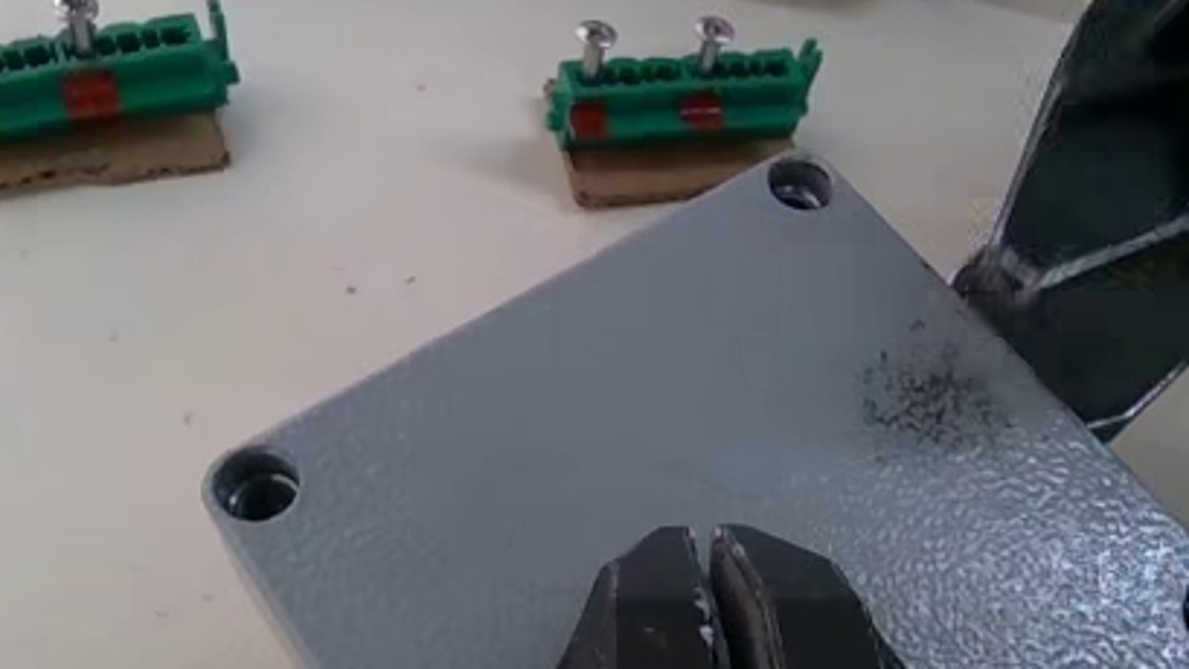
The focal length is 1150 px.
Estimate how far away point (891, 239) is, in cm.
12.7
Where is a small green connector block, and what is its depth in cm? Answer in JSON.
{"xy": [754, 97], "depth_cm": 20.4}
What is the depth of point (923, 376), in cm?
11.9
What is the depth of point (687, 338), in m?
0.12
